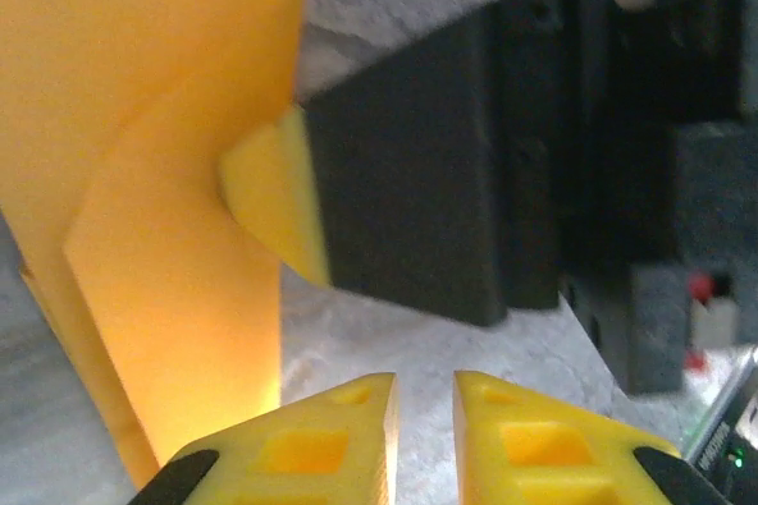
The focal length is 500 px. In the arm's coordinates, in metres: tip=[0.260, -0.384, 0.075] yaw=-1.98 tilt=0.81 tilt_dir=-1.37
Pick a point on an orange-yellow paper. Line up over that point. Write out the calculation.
Orange-yellow paper: pixel (149, 37)
Going straight down, the gripper lands at: (286, 336)
Error right in the image: about -0.034 m
Error up in the image: about 0.074 m
Image right, in the arm's axes = (cos(yaw), sin(yaw)) = (cos(-1.98), sin(-1.98)) = (-0.398, -0.917)
Image up, in the arm's axes = (-sin(yaw), cos(yaw)) = (0.917, -0.398)
Move = error right * image right + error up * image up = -0.034 * (-0.398, -0.917) + 0.074 * (0.917, -0.398) = (0.081, 0.002) m
Goal = tip + move = (0.260, -0.384) + (0.081, 0.002) = (0.341, -0.382) m
Length of the move = sqrt(0.081^2 + 0.002^2) = 0.081 m
Already lined up (within 0.02 m)? 0.081 >= 0.02, so no
